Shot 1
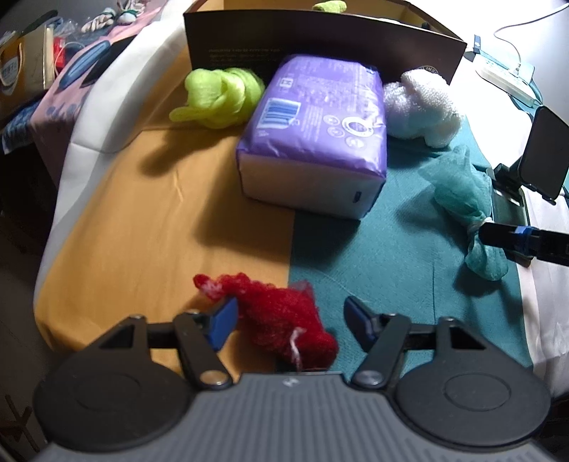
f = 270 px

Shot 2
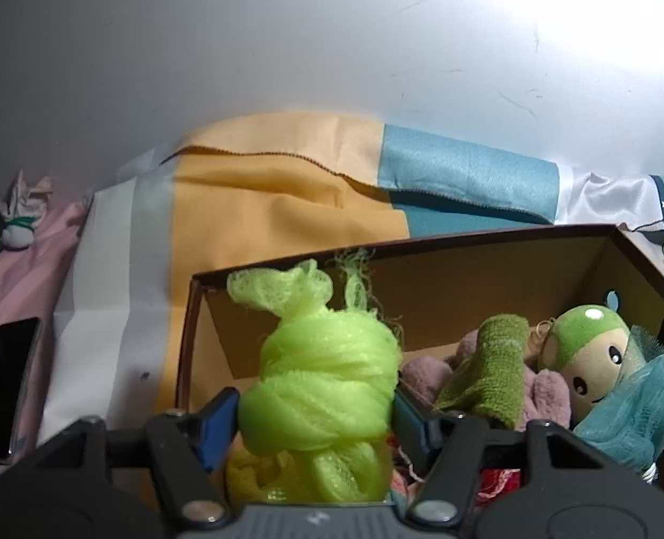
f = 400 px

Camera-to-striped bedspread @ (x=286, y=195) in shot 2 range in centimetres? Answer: 40.4 cm.
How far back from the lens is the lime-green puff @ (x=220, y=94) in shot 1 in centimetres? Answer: About 20.3 cm from the camera.
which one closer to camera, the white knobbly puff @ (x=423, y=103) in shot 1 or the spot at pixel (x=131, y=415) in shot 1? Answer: The spot at pixel (x=131, y=415) in shot 1, I think.
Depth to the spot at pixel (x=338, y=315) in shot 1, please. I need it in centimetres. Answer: Its depth is about 17.6 cm.
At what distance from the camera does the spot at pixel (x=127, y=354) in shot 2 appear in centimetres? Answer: 28.2 cm or so.
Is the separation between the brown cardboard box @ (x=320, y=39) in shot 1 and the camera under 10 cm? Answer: No
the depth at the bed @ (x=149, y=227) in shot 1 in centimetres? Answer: Estimated at 19.6 cm.
